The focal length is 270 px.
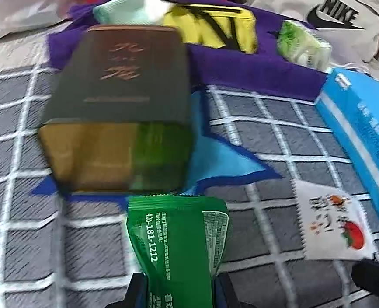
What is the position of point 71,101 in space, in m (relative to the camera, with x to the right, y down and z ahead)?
(-0.058, -0.029, 0.124)

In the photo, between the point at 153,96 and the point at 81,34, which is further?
the point at 81,34

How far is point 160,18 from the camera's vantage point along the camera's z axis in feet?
0.851

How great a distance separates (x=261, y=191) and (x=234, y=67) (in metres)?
0.123

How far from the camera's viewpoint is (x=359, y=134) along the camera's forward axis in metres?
0.207

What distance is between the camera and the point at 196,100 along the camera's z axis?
9.16 inches

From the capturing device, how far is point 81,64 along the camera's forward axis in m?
0.147

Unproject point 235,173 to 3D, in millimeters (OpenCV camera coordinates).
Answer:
(32, 13, 185)

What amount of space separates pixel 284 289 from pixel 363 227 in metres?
0.087

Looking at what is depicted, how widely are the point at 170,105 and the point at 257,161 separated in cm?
9.4

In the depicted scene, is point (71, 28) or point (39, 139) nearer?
point (39, 139)

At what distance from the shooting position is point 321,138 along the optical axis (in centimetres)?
23.5

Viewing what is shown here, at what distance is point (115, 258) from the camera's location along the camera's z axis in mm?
132

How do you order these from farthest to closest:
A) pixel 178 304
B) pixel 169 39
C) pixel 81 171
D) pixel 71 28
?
pixel 71 28 > pixel 169 39 > pixel 81 171 > pixel 178 304

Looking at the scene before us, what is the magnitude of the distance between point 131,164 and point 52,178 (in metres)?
0.059

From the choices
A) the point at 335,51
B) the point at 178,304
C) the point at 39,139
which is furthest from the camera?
the point at 335,51

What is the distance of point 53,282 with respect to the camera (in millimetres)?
108

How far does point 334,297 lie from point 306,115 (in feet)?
0.587

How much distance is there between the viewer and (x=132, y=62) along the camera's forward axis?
0.150 metres

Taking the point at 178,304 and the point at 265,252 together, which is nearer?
the point at 178,304

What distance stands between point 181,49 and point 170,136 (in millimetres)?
78

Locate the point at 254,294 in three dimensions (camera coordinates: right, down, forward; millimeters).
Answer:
(36, 74, 128)

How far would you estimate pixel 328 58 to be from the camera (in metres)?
0.278
